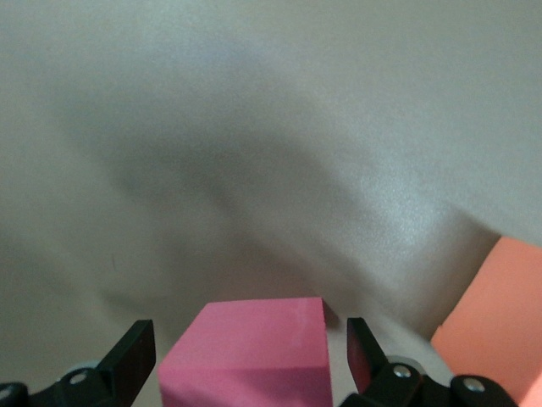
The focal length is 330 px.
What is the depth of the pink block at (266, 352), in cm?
12.1
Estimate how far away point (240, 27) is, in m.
0.15
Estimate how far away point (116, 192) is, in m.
0.17
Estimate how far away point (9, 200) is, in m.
0.18
